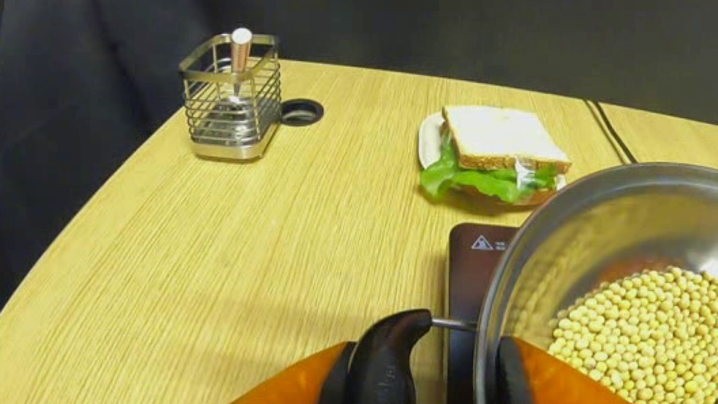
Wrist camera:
### If I'm looking through this camera, how far away is the black induction cooktop at (479, 261), in centimetres?
25.0 cm

### Let me know the depth of the spot at (358, 161). I need it in centimetres.
40.7 cm

### I want to know how far the plate at (431, 140) is from the camera. I need it in centimetres.
41.8 cm

### Tell me the distance between the camera and the steel pot at (662, 219). I need it in centimetres.
19.6 cm

### Which of these is closer to the viewer: the spot at (454, 250) or the spot at (159, 158)?
the spot at (454, 250)

### What's the depth of the spot at (161, 310) in this frame, in centimetres?
26.3 cm

### i need the depth for the spot at (287, 178)
I need it in centimetres.
38.0 cm

### Of the spot at (401, 381) and the spot at (464, 59), which lies nearer to the camera?
the spot at (401, 381)

